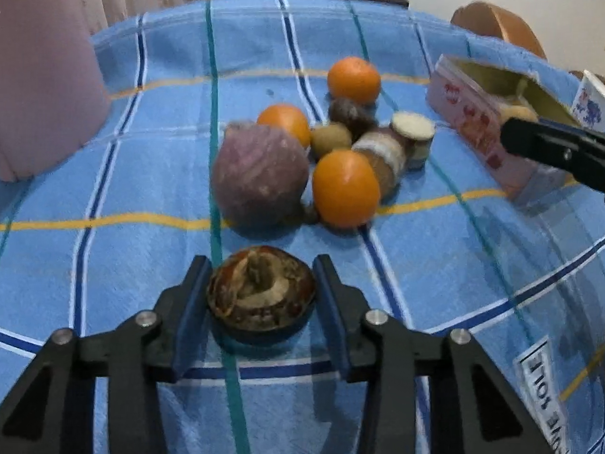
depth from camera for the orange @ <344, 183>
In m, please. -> 0.133 m.
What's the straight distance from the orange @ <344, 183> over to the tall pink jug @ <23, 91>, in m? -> 0.218 m.
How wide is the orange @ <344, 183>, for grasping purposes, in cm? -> 3.4 cm.
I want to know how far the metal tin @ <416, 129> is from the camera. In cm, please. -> 16.9 cm.
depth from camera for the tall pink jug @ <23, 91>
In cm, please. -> 14.4 cm.
